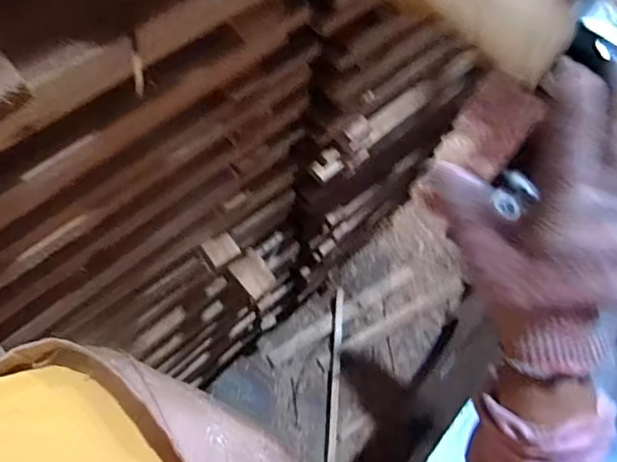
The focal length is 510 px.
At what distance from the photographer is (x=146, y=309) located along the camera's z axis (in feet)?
2.437

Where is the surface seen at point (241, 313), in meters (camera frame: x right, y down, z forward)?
(-0.146, 0.176, 1.079)

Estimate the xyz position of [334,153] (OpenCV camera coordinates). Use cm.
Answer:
(3.6, -11.4, 75.0)

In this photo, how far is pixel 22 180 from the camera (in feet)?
1.182

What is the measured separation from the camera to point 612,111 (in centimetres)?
27.5

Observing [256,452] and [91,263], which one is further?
[91,263]

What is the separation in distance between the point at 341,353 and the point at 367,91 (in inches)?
34.68

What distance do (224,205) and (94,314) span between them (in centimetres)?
22.0

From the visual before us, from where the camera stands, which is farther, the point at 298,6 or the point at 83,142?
the point at 298,6

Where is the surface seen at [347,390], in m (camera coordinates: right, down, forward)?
(0.098, 0.424, 1.382)

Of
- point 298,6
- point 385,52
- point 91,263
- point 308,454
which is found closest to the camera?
point 298,6

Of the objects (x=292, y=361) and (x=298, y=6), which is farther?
(x=292, y=361)

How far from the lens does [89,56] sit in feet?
1.040

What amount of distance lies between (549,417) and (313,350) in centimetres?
110.8

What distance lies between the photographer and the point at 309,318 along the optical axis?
1448 millimetres

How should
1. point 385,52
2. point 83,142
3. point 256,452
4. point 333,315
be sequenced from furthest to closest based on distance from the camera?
point 333,315
point 385,52
point 83,142
point 256,452

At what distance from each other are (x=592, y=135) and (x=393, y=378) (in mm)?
1229

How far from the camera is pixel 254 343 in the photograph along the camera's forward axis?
141.5cm

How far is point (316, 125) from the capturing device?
0.678 meters

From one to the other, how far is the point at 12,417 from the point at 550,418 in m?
0.317

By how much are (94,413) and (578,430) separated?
11.56 inches

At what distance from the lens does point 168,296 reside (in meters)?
0.760

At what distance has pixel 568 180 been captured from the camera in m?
0.290
